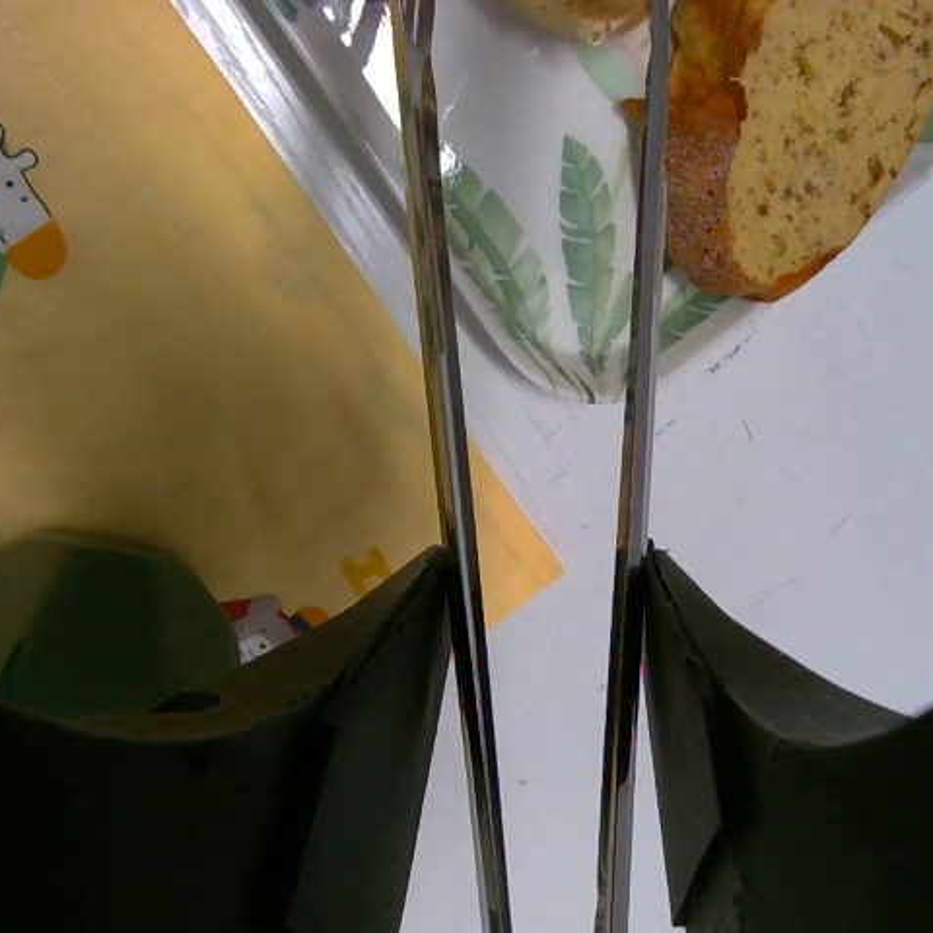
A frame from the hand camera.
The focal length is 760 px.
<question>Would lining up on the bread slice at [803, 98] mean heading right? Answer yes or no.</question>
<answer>yes</answer>
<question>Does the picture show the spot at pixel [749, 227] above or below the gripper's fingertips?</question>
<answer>above</answer>
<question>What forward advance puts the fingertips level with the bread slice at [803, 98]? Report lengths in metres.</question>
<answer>0.133 m</answer>
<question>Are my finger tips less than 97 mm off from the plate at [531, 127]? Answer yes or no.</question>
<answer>no</answer>
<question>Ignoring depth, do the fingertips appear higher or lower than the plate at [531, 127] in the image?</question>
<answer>lower</answer>
